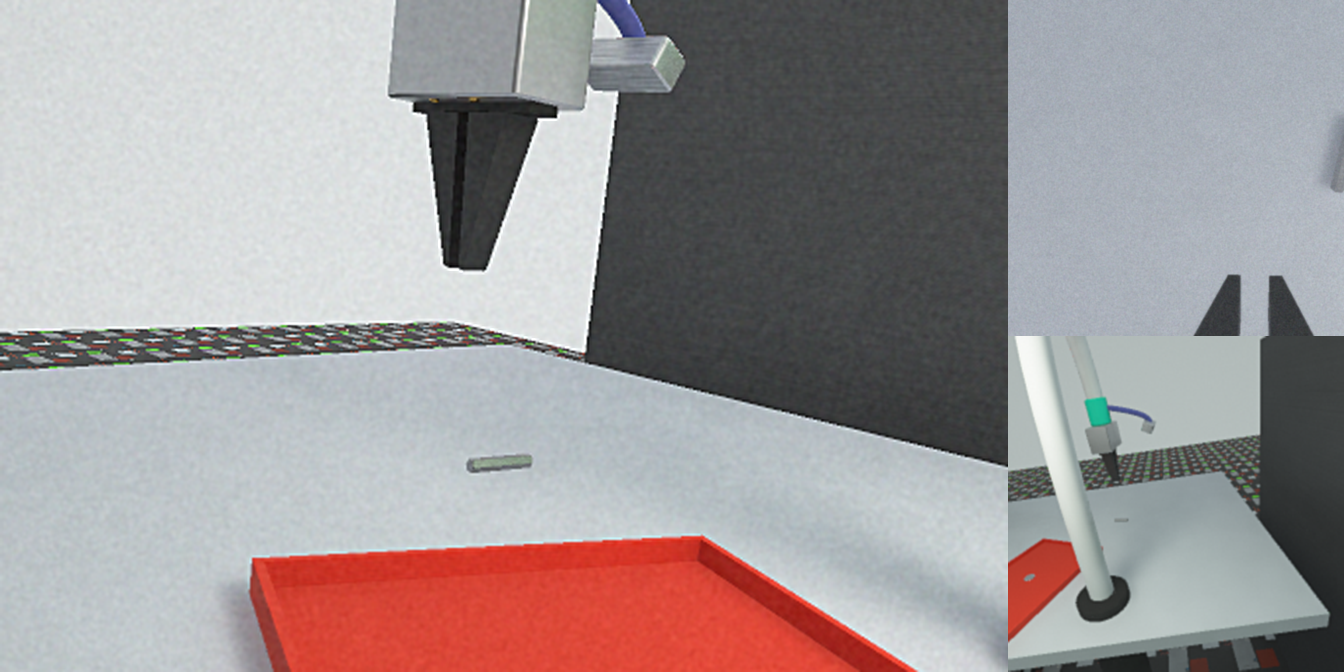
Taking depth into account, what's the distance between pixel (1008, 118) and pixel (1034, 296)? Tell me briefly. Answer: Around 4.8 in.
What is the depth value of pixel (1212, 86)? Tell me briefly. Answer: About 9.3 in.
How far is pixel (1089, 198) located from pixel (1107, 62)? Tell me briefly. Answer: ~3.1 in
Quick one: depth of pixel (1034, 296)? Tell me briefly. Answer: Looks like 12.6 in.
how far away is pixel (1008, 118) from the camera in this shot
Tell me briefly. Answer: Close to 10.4 in.
Give me the depth of pixel (1089, 198). Tell me briefly. Answer: Close to 11.0 in.
